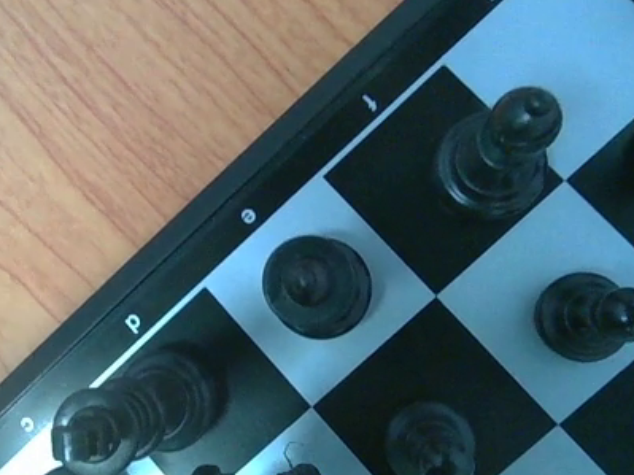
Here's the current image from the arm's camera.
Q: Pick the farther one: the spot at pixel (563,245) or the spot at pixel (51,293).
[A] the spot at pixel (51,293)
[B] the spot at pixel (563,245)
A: A
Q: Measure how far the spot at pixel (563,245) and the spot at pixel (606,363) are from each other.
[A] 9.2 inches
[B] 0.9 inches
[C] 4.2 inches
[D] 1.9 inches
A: B
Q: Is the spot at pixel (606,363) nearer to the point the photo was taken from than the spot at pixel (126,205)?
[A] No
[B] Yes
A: B
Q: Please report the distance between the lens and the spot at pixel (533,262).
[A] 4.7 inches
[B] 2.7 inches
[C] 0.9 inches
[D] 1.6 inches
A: A
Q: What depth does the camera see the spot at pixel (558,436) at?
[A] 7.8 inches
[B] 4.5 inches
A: B
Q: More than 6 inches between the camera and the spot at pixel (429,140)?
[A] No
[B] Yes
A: A
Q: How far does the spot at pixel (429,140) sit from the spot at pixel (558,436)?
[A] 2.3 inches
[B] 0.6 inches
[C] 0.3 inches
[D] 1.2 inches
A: A
